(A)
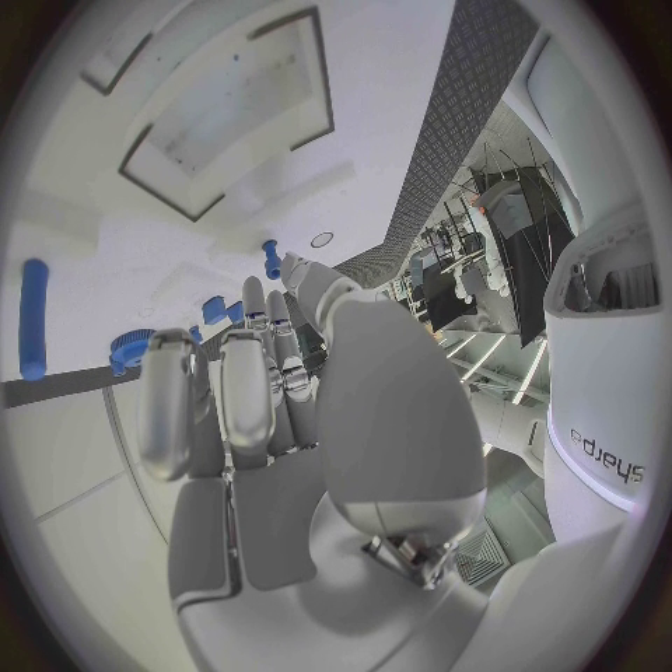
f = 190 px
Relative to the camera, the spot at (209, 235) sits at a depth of 10 cm.
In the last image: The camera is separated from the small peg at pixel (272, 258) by 13 cm.
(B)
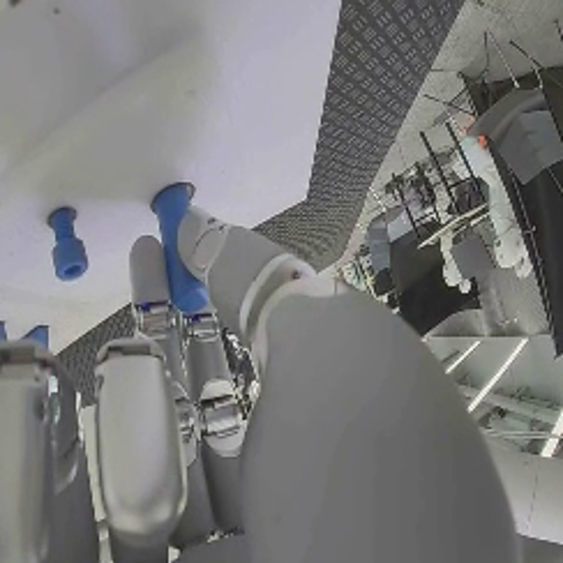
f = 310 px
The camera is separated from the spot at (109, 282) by 18 cm.
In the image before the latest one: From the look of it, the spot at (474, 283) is 192 cm from the camera.
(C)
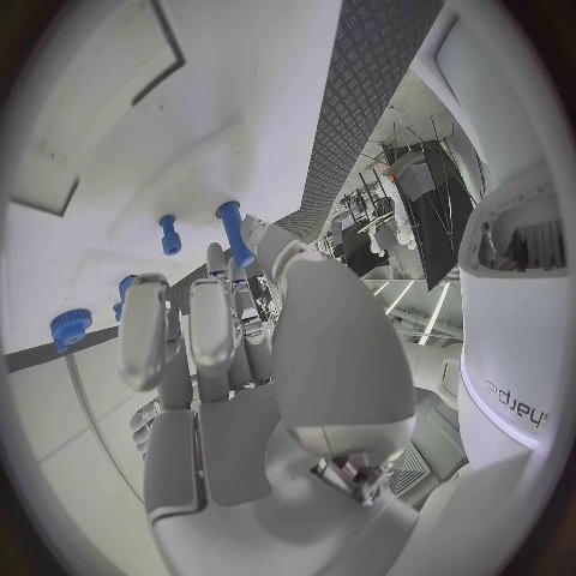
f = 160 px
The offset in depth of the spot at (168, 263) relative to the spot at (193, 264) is -5 cm.
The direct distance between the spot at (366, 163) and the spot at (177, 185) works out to 228 cm.
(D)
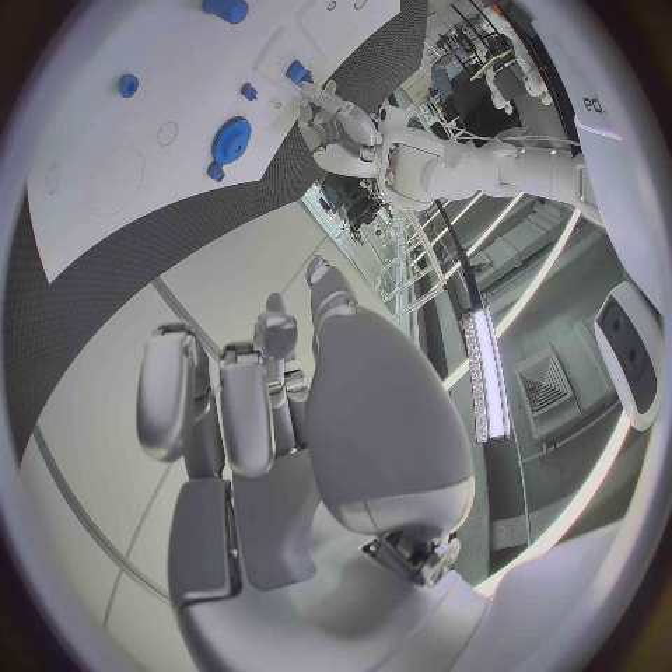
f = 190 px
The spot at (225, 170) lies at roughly 23 cm from the camera.
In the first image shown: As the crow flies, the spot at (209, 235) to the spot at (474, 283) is 267 cm.
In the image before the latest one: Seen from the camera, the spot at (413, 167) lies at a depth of 115 cm.
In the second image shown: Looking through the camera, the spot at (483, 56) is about 140 cm away.
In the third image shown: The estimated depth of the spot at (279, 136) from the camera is 9 cm.
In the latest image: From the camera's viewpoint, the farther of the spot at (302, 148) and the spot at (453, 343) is the spot at (453, 343).
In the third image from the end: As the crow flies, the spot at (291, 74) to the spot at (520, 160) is 203 cm.
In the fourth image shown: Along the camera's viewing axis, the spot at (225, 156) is 19 cm out.
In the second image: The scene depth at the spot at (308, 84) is 13 cm.
